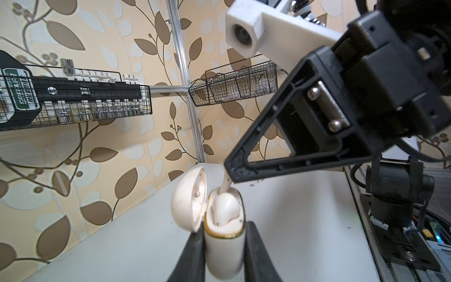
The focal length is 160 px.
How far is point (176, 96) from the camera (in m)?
0.845
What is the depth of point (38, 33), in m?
0.430
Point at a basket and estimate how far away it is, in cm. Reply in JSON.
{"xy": [252, 81], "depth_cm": 66.7}
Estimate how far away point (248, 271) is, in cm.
7.1
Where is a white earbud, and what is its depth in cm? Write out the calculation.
Pixel: (226, 206)
Edge pixels: (212, 210), (239, 207)
Size in the image = √((239 − 212)² + (210 − 207)²) = 27 px
Real size ≈ 1.4 cm
Depth = focal length × real size / size in the image = 160 × 1.4 / 27 = 8.3 cm
